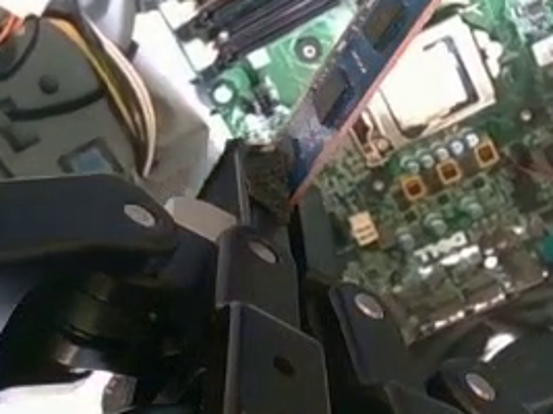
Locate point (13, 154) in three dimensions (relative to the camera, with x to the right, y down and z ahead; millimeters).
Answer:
(-129, -26, 395)

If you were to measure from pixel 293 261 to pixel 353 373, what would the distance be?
25 mm

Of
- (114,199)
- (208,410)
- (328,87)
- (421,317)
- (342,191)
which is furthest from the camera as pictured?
(421,317)

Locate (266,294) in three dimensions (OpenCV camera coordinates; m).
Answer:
(-0.001, 0.012, 0.110)

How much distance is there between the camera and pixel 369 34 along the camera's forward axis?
15.3 cm

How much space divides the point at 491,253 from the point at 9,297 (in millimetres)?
356

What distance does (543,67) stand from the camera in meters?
0.378

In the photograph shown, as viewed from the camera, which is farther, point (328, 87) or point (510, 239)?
point (510, 239)

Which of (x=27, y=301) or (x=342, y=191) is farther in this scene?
(x=342, y=191)

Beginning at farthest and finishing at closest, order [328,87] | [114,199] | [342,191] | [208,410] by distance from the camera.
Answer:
1. [342,191]
2. [328,87]
3. [114,199]
4. [208,410]

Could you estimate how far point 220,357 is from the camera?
8.9cm

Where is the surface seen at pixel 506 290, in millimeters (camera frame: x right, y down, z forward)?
(117, 43, 424)

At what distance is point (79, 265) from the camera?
0.324 feet

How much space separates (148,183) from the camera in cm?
37.1

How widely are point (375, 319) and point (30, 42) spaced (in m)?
0.296

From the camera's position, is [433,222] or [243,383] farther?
[433,222]

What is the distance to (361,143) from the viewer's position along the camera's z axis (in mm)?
387

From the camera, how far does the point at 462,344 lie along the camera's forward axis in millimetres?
365

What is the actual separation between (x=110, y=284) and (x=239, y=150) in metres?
0.056

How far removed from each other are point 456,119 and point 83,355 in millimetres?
302

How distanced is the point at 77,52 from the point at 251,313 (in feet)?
0.993

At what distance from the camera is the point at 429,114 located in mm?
379

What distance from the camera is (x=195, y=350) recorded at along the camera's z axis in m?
0.104
